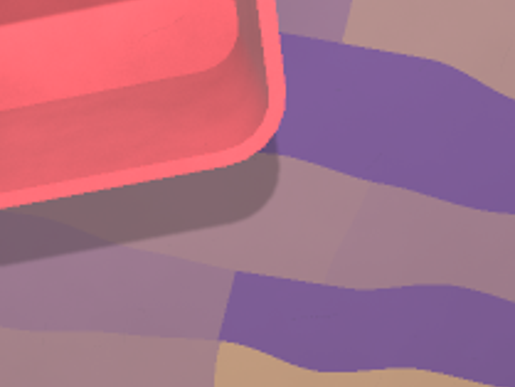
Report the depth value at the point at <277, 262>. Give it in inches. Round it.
16 inches
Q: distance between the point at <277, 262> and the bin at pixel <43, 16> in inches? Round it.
6 inches
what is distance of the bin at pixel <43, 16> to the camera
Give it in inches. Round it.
14 inches
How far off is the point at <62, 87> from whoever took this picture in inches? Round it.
14 inches
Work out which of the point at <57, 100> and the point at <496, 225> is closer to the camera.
the point at <57, 100>
